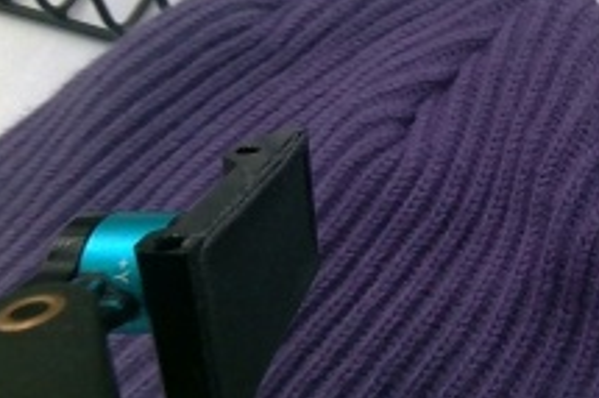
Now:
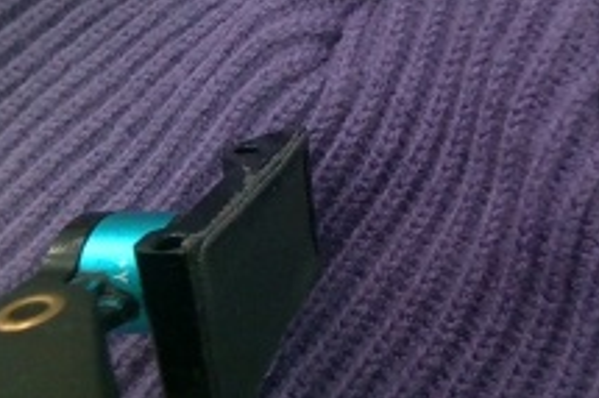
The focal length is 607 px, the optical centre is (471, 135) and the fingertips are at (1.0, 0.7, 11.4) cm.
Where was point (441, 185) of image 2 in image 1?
[487, 229]
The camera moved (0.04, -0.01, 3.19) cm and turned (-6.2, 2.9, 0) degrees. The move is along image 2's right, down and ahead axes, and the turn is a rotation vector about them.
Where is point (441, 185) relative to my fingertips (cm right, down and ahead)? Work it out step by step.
In image 1: (487, 229)
Lens distortion: small, but the point shifts too little to triangulate reliably
Estimated depth ≈ 8.7 cm
Right of the camera = (x − centre x) × depth / focal length = (441 − 471) × 8.7 / 607 = -0.4 cm
Down from the camera = (y − centre y) × depth / focal length = (185 − 135) × 8.7 / 607 = 0.7 cm
From the fingertips = (right, down, depth) − fingertips = (-0.4, 0.7, 8.7) − (1.0, 0.7, 11.4) = (-1.4, 0.0, -2.7) cm
If I closed now, would that point be between the fingertips? maybe
